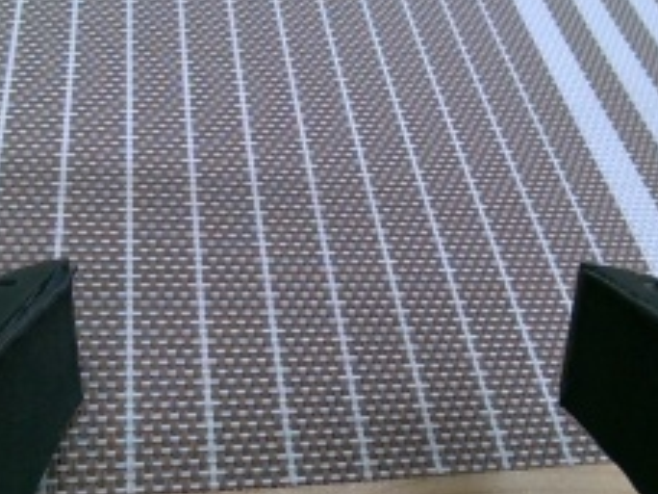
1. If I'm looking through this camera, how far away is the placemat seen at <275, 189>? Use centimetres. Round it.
13 cm
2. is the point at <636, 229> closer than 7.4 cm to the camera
no
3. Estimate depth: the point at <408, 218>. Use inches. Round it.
5 in
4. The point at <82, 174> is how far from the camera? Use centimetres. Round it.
12 cm
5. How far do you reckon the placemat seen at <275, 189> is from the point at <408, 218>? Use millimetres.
30 mm
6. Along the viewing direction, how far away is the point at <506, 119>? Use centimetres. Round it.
17 cm
